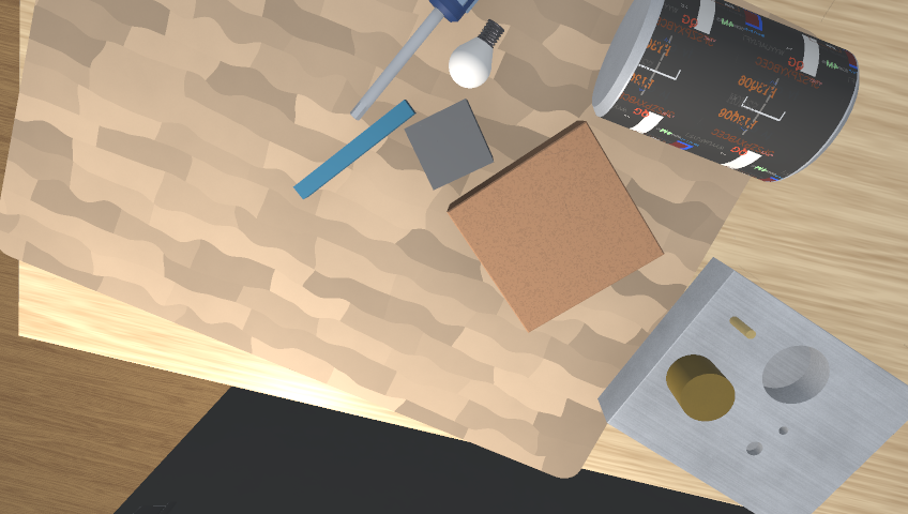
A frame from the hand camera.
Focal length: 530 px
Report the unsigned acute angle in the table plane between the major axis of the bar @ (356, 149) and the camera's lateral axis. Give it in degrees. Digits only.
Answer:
36
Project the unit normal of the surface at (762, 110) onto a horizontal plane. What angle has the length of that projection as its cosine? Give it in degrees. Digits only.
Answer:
76
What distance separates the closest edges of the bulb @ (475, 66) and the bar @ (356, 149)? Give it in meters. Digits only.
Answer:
0.031
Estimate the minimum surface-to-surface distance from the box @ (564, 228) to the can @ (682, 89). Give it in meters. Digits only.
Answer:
0.006
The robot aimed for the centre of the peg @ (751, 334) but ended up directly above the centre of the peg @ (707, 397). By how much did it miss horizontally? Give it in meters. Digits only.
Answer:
0.045
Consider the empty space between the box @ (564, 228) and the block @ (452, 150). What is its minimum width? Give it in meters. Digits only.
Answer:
0.010
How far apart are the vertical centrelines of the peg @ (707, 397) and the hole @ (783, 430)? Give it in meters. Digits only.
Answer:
0.073
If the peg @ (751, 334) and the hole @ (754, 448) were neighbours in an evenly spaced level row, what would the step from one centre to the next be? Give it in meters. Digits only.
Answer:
0.093
